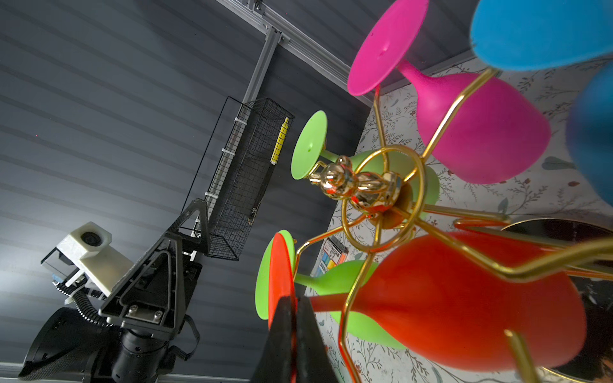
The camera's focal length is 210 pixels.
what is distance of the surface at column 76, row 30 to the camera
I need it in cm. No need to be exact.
49
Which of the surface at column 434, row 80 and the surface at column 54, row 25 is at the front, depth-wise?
surface at column 434, row 80
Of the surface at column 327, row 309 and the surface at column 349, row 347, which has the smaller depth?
surface at column 327, row 309
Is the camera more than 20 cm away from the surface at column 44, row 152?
yes
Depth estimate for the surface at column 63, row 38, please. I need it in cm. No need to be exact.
49
